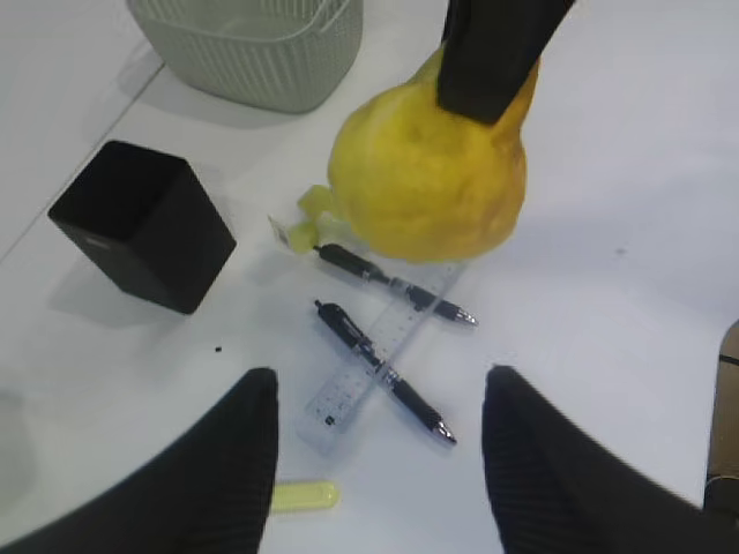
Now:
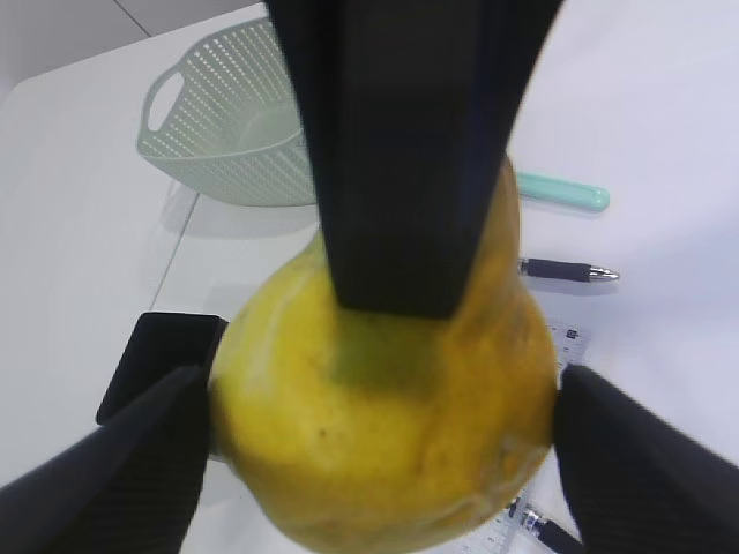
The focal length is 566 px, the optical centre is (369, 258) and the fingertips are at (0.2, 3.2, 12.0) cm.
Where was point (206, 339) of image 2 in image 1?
[172, 175]
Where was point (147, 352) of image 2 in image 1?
[111, 173]
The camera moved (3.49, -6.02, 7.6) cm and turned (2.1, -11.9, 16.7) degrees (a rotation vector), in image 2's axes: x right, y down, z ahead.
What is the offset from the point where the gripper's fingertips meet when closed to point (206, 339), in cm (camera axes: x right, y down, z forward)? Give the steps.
In image 1: (172, 175)
Lens distortion: small
With the camera's turn undone = (172, 175) rotated by (-2.1, 11.9, -16.7) degrees = (284, 240)
Parallax in y = 240 - 339 = -99 px
Pixels from centre = 240 - 258 = -18 px
Depth = (focal length · move down - pixels from centre · move ahead) / parallax = (566 · (-6.02) - (-18) · 7.6) / (-99) = (-3407.32 - (-136.8)) / (-99) = -3270.52 / (-99) = 33.0 cm
Right of the camera = (x - centre x) · depth / focal length = (206 - 369) · 33.0 / 566 = -9.5 cm
Down from the camera = (y - centre y) · depth / focal length = (339 - 258) · 33.0 / 566 = 4.7 cm
From the fingertips = (right, down, depth) - fingertips = (-9.5, 4.7, 33.0) - (0.2, 3.2, 12.0) = (-9.7, 1.5, 21.0) cm
Between the fingers? no
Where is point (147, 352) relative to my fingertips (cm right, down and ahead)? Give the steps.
In image 1: (111, 173)
Lens distortion: small
With the camera's turn undone = (111, 173) rotated by (-2.1, 11.9, -16.7) degrees = (232, 255)
Parallax in y = 255 - 352 = -97 px
Pixels from centre = 255 - 258 = -3 px
Depth = (focal length · move down - pixels from centre · move ahead) / parallax = (566 · (-6.02) - (-3) · 7.6) / (-97) = (-3407.32 - (-22.8)) / (-97) = -3384.52 / (-97) = 34.9 cm
Right of the camera = (x - centre x) · depth / focal length = (147 - 369) · 34.9 / 566 = -13.7 cm
Down from the camera = (y - centre y) · depth / focal length = (352 - 258) · 34.9 / 566 = 5.8 cm
From the fingertips = (right, down, depth) - fingertips = (-13.7, 5.8, 34.9) - (0.2, 3.2, 12.0) = (-13.9, 2.6, 22.9) cm
Between the fingers? no
